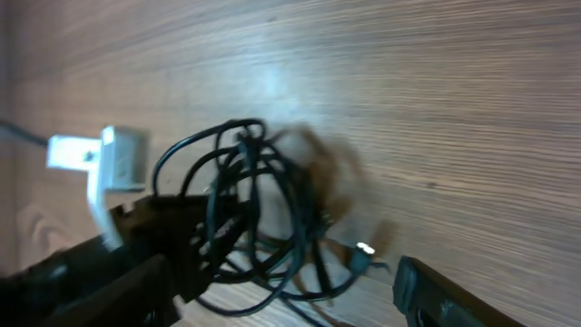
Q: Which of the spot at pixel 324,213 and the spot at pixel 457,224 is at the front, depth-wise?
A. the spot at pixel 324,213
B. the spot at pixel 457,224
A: B. the spot at pixel 457,224
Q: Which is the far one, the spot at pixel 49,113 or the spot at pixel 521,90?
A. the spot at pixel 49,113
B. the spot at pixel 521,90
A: A. the spot at pixel 49,113
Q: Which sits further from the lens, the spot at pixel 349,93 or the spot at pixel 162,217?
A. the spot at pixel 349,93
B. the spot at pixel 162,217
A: A. the spot at pixel 349,93
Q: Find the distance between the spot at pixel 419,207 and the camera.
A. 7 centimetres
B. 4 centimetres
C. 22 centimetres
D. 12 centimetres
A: C. 22 centimetres
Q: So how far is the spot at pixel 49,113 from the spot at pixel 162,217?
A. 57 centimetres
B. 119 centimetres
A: A. 57 centimetres
